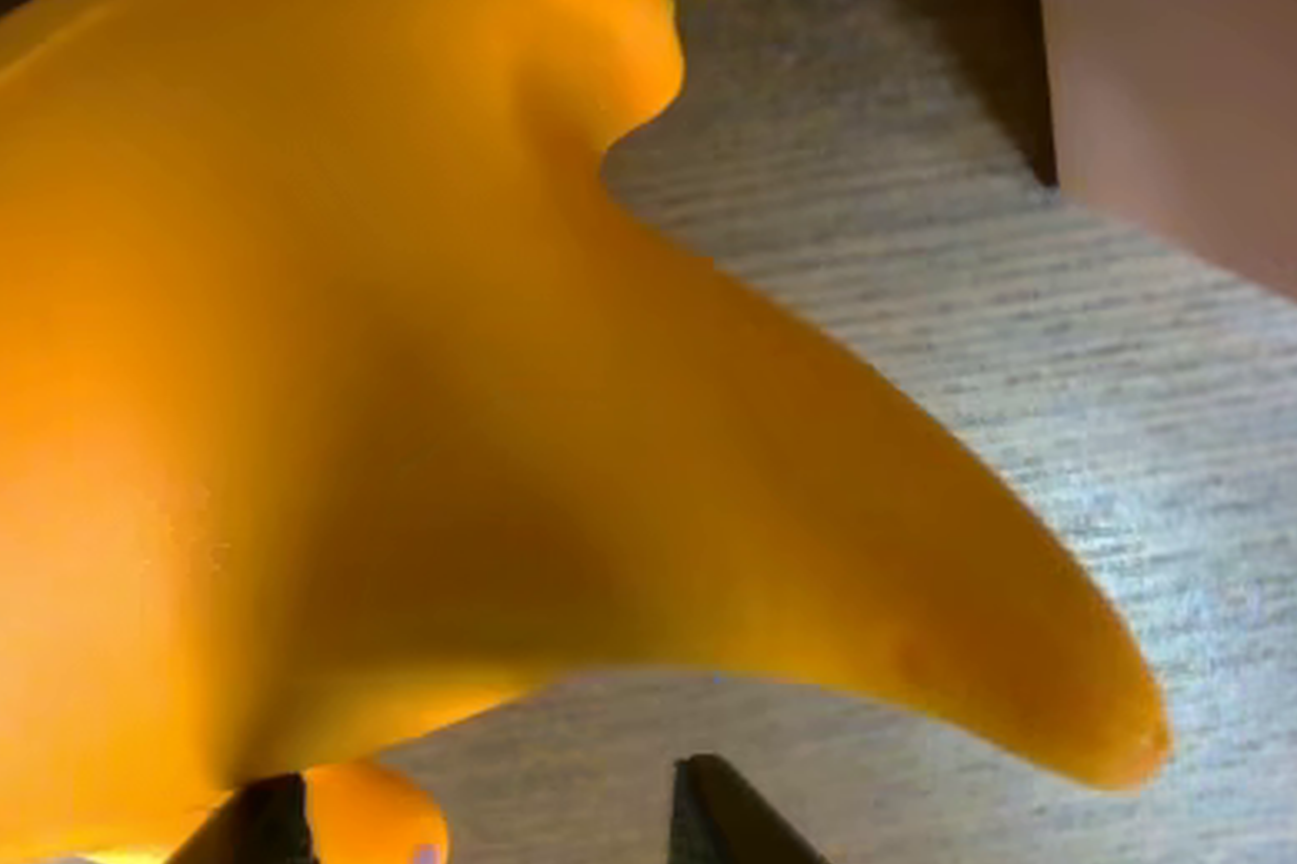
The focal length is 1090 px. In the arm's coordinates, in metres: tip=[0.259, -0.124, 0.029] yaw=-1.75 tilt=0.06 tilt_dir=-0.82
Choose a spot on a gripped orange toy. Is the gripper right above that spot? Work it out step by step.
Gripped orange toy: pixel (75, 448)
Going straight down, the gripper lands at: (485, 567)
Gap right in the picture ≈ -0.034 m
Gap up in the picture ≈ 0.032 m
Picture right, in the arm's axes = (cos(yaw), sin(yaw)) = (cos(-1.75), sin(-1.75)) = (-0.178, -0.984)
Picture up, in the arm's axes = (-sin(yaw), cos(yaw)) = (0.984, -0.178)
Move = gap right * picture right + gap up * picture up = -0.034 * (-0.178, -0.984) + 0.032 * (0.984, -0.178) = (0.038, 0.028) m
New position = tip + move = (0.259, -0.124) + (0.038, 0.028) = (0.297, -0.096) m
Length of the move = sqrt(0.038^2 + 0.028^2) = 0.047 m
Lined up (within 0.02 m)? 0.047 >= 0.02, so no
